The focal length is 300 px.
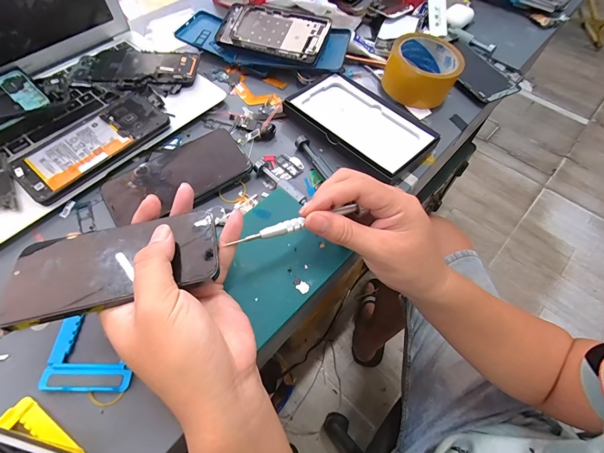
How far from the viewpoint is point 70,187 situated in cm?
33.0

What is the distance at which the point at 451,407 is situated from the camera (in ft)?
1.429

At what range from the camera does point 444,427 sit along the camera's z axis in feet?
1.403

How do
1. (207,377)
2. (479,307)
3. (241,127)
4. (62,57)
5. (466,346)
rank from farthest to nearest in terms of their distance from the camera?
(62,57) → (241,127) → (466,346) → (479,307) → (207,377)

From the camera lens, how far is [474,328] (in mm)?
309

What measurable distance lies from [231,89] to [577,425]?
1.923 ft

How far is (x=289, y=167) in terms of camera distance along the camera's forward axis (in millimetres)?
365

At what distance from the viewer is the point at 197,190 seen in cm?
32.8

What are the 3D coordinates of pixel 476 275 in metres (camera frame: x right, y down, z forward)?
(0.297, 0.084, 0.517)

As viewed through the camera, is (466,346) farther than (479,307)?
Yes

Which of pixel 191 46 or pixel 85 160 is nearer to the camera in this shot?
pixel 85 160

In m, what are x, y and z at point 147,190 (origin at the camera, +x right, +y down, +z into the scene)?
(-0.167, -0.039, 0.328)

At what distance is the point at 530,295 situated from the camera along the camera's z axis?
1036 mm

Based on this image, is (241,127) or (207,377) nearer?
(207,377)

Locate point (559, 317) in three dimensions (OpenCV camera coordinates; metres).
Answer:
(0.846, 0.300, 0.993)

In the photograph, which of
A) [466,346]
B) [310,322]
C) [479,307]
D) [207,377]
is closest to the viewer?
[207,377]

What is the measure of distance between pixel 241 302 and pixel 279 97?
0.982 ft

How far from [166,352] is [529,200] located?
146.8cm

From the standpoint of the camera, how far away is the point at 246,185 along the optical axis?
349 mm

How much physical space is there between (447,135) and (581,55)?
6.993 ft

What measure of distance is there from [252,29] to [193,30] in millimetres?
101

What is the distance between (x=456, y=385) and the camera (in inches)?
17.56

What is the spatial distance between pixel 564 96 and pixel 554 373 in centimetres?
187.2
